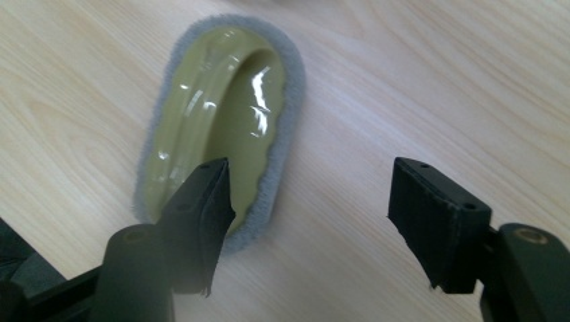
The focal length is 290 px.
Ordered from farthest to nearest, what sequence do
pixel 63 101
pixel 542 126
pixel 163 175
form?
pixel 63 101
pixel 542 126
pixel 163 175

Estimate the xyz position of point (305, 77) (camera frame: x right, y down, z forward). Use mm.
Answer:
(13, -52, 180)

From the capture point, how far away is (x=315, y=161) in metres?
0.179

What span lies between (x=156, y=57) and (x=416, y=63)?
162 millimetres

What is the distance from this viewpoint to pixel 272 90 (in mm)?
159

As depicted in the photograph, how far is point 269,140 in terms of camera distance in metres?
0.162

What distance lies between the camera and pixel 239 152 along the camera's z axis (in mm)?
158

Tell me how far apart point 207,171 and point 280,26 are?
12.8cm

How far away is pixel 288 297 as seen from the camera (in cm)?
18.0

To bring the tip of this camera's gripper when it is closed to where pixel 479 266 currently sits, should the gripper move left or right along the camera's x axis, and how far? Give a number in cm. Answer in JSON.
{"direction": "right", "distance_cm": 3.8}

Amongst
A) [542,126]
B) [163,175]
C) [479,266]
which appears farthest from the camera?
[542,126]

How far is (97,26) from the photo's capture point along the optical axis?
192 millimetres

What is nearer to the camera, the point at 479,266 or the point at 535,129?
the point at 479,266

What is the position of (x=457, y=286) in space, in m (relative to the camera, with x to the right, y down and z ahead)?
(0.043, 0.031, 0.071)

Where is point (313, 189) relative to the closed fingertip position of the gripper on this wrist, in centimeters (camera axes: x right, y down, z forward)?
(0.9, 1.1, 6.6)

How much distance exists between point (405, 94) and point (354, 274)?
0.370ft

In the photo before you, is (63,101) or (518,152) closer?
(518,152)

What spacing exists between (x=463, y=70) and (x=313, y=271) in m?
0.150

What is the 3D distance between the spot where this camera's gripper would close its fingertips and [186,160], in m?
0.066

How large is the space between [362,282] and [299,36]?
155mm

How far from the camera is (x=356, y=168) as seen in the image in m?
0.177

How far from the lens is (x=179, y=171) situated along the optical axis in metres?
0.145

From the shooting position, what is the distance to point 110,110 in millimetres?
190

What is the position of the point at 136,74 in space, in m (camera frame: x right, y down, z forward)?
(-0.096, -0.056, 0.189)

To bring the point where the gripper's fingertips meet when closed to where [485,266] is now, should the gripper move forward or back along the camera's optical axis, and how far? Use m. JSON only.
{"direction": "back", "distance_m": 0.044}

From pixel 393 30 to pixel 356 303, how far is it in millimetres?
168
